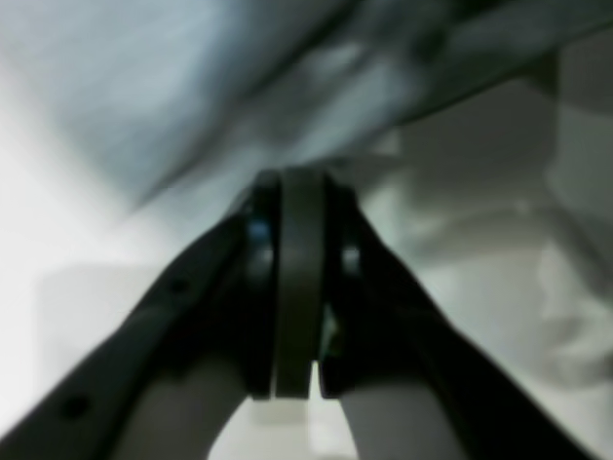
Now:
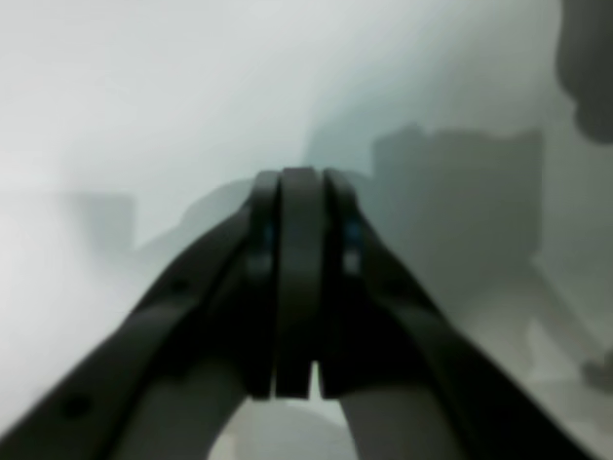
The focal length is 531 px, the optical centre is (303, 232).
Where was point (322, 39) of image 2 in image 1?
out of view
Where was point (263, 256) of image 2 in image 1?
on the gripper
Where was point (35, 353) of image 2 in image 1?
out of view
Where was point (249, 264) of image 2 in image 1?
on the gripper
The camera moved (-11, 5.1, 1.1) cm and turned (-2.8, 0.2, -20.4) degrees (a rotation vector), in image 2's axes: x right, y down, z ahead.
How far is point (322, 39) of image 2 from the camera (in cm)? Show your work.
In image 1: out of view, so can't triangulate
Depth ≈ 12.6 cm
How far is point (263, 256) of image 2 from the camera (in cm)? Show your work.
In image 1: it moves with the camera, so can't triangulate
Depth ≈ 9.1 cm
